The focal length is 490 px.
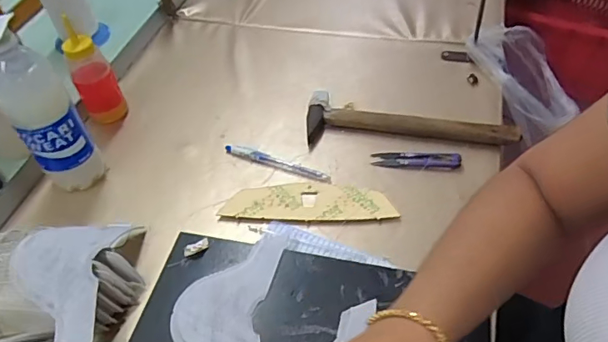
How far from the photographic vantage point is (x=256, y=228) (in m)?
0.52

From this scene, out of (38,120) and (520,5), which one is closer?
(38,120)

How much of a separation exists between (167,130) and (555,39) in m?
0.78

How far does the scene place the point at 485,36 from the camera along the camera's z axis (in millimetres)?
683

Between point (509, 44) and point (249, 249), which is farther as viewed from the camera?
point (509, 44)

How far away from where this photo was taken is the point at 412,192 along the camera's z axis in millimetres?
536

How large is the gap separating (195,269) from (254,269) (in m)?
0.06

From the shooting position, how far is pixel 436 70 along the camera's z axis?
0.68m

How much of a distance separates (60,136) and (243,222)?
210 mm

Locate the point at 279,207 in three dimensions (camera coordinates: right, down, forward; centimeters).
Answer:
(-2.7, 4.0, 53.3)

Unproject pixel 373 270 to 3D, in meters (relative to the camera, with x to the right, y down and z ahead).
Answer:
(0.065, 0.093, 0.456)

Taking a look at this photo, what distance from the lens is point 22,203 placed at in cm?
54.4

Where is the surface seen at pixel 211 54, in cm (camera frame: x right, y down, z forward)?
(-14.3, -17.9, 74.9)

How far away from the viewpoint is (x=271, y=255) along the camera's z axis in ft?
1.54

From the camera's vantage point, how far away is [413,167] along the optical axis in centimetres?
56.0

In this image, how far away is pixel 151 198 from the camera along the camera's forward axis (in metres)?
0.56

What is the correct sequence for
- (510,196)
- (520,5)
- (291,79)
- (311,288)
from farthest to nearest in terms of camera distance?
(520,5), (291,79), (311,288), (510,196)

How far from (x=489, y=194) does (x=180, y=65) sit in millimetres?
509

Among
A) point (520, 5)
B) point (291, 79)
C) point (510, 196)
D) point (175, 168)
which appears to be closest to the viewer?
point (510, 196)

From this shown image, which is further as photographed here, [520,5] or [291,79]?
[520,5]

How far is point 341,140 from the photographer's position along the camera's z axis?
592 millimetres

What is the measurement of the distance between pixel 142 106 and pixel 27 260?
285mm

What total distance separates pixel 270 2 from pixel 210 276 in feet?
1.87
